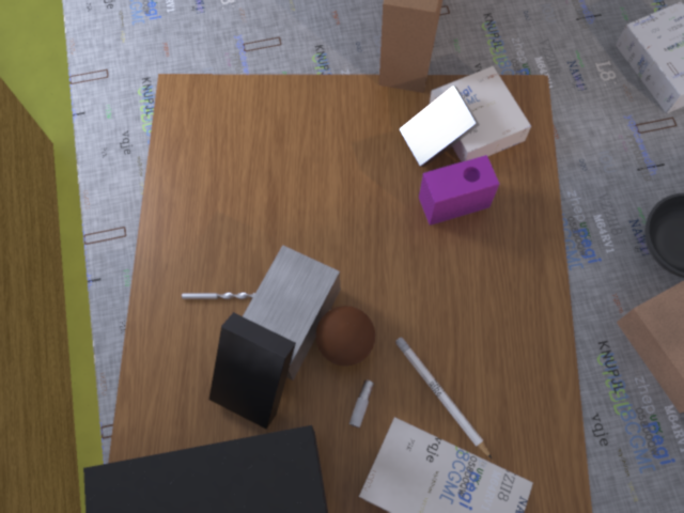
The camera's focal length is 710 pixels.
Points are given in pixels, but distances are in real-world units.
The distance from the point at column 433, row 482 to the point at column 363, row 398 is 3.9 in.
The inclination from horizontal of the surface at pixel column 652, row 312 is 0°.
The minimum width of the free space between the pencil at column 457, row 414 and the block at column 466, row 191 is 4.9 in.
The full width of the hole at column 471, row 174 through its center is 0.7 in.
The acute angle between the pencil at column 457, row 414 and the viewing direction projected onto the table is 33°.
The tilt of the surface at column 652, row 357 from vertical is 0°.
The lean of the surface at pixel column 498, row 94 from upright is 90°.
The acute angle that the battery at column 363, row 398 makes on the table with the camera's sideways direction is 71°.
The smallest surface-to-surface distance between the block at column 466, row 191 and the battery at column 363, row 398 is 6.9 in.
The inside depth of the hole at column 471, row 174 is 0.3 in.
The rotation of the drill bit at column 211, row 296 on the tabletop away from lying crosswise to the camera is 0°.
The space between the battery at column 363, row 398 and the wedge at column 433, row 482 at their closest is 1.0 in.
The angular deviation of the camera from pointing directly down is 21°.
